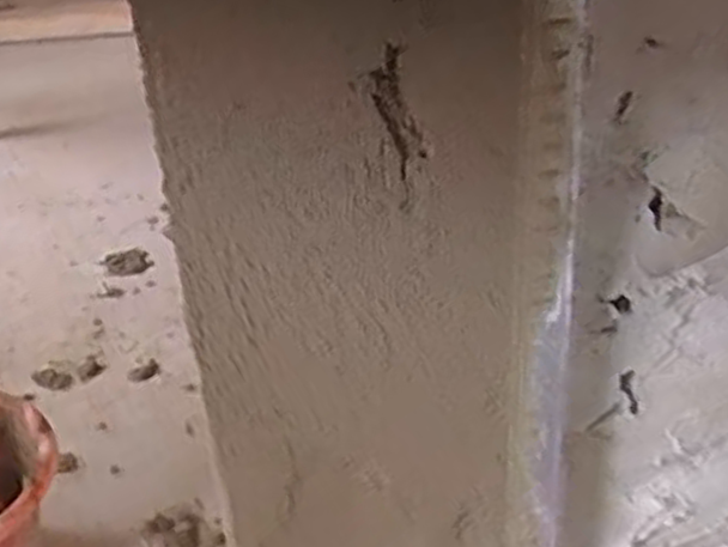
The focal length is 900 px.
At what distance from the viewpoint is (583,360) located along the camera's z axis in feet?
1.905

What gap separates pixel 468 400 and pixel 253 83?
231mm

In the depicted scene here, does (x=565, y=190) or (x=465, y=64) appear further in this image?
(x=565, y=190)

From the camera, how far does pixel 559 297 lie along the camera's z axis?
1.677 ft

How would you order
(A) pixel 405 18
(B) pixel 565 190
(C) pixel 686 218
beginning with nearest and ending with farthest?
(A) pixel 405 18 < (B) pixel 565 190 < (C) pixel 686 218

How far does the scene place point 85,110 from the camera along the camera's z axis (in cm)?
180.7

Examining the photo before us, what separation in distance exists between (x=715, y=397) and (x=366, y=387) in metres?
0.247

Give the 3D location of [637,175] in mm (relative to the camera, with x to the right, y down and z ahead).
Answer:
(150, -55, 509)

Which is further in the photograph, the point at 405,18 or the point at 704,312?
the point at 704,312

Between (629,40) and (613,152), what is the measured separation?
65mm

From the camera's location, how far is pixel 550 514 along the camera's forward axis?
23.85 inches

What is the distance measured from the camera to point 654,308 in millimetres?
566

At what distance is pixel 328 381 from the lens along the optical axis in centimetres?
50.7

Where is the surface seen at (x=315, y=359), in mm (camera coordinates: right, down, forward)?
(-27, 47, 497)

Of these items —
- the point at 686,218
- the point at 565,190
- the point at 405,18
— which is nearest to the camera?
the point at 405,18

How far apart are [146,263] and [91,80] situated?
643mm

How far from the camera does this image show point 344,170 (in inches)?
17.49

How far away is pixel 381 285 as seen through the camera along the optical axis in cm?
47.6

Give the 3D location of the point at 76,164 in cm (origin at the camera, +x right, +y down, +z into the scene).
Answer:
(-56.3, -21.3, 172.0)

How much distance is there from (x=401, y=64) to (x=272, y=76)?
6.1 centimetres

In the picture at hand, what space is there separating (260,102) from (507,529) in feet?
1.113

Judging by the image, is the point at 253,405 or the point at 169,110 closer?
the point at 169,110

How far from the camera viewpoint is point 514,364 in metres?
0.527
